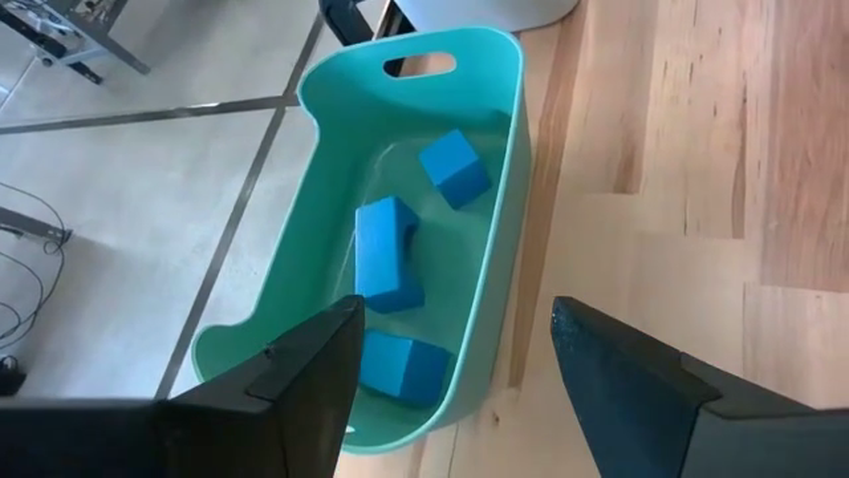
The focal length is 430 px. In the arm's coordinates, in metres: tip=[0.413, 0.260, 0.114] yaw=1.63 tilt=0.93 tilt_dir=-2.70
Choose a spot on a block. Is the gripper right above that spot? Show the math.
Block: pixel (453, 163)
Where the gripper would land: (562, 388)
Offset right in the picture: about -0.035 m
Offset up in the picture: about 0.117 m
Picture right, in the arm's axes = (cos(yaw), sin(yaw)) = (cos(1.63), sin(1.63)) = (-0.059, 0.998)
Picture up, in the arm's axes = (-sin(yaw), cos(yaw)) = (-0.998, -0.059)
Move = offset right * picture right + offset up * picture up = -0.035 * (-0.059, 0.998) + 0.117 * (-0.998, -0.059) = (-0.115, -0.042) m
Target = tip + move = (0.413, 0.260) + (-0.115, -0.042) = (0.298, 0.218) m
Length of the move = sqrt((-0.115)^2 + (-0.042)^2) = 0.122 m
Lined up (within 0.02 m)? 0.122 >= 0.02, so no
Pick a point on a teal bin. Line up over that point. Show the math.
Teal bin: pixel (385, 114)
Where the gripper would land: (562, 388)
Offset right in the picture: about -0.083 m
Offset up in the picture: about 0.175 m
Picture right, in the arm's axes = (cos(yaw), sin(yaw)) = (cos(1.63), sin(1.63)) = (-0.059, 0.998)
Picture up, in the arm's axes = (-sin(yaw), cos(yaw)) = (-0.998, -0.059)
Move = offset right * picture right + offset up * picture up = -0.083 * (-0.059, 0.998) + 0.175 * (-0.998, -0.059) = (-0.170, -0.093) m
Target = tip + move = (0.413, 0.260) + (-0.170, -0.093) = (0.243, 0.167) m
Length of the move = sqrt((-0.170)^2 + (-0.093)^2) = 0.194 m
Lined up before moving (within 0.02 m)? 0.194 >= 0.02, so no
